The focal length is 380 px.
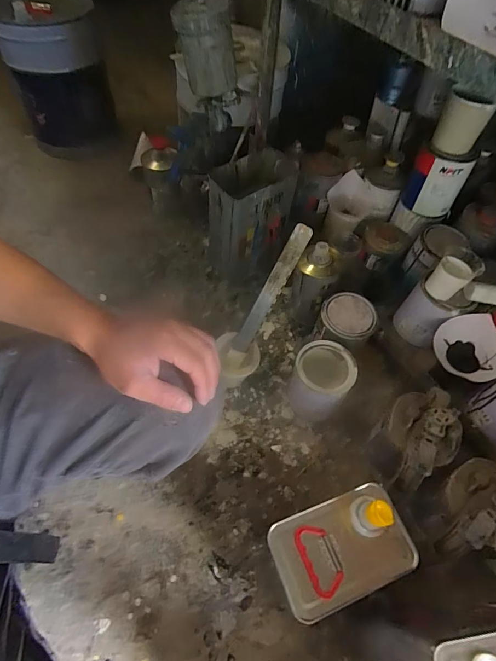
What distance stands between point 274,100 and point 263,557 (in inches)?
36.67

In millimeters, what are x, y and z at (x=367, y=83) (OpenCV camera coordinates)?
(339, -703, 1068)

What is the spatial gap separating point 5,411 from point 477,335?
2.404 feet

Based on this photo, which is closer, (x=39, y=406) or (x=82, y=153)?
(x=39, y=406)

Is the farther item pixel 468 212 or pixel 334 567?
pixel 468 212

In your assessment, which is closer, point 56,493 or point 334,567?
point 334,567

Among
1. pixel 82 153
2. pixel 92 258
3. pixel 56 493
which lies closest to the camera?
pixel 56 493

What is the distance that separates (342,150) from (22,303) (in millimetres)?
791

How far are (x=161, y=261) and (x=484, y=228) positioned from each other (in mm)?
722

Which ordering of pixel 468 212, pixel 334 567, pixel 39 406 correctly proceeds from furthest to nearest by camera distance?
pixel 468 212 > pixel 334 567 > pixel 39 406

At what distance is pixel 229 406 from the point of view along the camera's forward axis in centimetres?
74.8

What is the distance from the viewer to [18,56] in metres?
0.90

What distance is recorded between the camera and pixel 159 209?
1.02 meters

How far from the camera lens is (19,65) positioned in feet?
2.98

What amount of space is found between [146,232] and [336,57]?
0.74m

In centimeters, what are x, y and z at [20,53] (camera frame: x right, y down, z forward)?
(-54.8, -66.7, 89.2)

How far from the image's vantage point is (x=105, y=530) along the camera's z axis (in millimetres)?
627

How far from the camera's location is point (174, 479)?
26.55 inches

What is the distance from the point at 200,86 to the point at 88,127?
609 millimetres

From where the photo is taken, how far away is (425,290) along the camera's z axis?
0.70 meters

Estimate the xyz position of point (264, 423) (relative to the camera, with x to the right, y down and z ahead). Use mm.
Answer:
(31, 181, 734)

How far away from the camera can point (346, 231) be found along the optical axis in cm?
85.8

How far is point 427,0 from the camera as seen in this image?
1.628 feet
